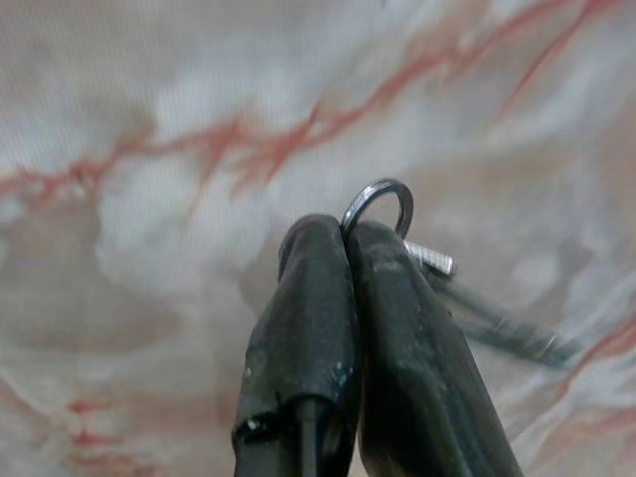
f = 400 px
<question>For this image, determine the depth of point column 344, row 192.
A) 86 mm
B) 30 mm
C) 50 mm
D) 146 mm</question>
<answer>D</answer>
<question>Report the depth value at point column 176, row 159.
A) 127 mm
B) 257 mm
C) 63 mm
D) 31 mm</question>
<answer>A</answer>
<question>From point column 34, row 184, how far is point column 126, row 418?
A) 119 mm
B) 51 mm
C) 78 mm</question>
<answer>A</answer>
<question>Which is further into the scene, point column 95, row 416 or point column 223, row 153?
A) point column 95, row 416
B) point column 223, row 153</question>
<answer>A</answer>
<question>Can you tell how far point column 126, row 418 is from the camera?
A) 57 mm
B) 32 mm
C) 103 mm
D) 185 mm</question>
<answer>D</answer>
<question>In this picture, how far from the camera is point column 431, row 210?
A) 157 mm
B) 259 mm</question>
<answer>A</answer>
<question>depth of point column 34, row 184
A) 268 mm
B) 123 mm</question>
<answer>B</answer>
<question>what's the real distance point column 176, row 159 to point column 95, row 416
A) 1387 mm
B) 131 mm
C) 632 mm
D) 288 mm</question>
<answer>B</answer>
